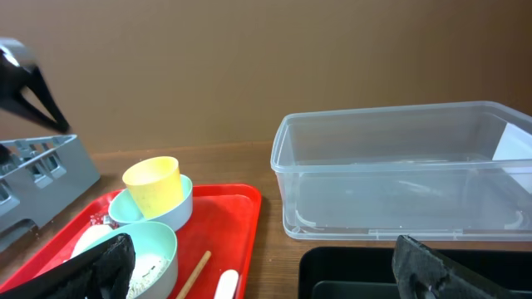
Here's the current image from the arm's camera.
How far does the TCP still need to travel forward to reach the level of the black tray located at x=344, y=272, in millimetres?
124 millimetres

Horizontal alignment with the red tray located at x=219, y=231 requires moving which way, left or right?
left

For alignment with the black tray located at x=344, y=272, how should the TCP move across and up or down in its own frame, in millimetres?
81 millimetres right / 156 millimetres down

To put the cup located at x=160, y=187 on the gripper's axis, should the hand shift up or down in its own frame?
down

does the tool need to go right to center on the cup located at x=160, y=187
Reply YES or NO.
NO

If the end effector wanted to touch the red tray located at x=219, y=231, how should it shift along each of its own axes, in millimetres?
63 millimetres left / 188 millimetres down / 220 millimetres forward

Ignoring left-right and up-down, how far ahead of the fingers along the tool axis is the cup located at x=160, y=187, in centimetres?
22.6 centimetres

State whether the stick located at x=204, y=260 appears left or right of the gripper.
left

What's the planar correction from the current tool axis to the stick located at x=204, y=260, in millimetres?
72 millimetres left / 183 millimetres down

